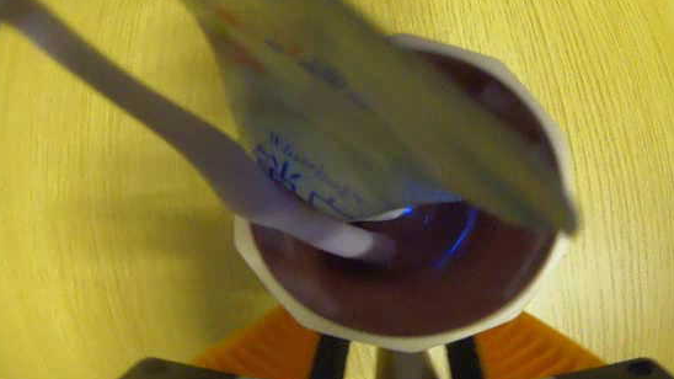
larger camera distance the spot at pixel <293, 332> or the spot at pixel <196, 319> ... the spot at pixel <196, 319>
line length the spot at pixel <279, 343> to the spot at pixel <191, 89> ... 0.14 metres
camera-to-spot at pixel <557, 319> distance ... 0.16 metres
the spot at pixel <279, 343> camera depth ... 0.10 metres
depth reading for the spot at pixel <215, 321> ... 0.18 metres
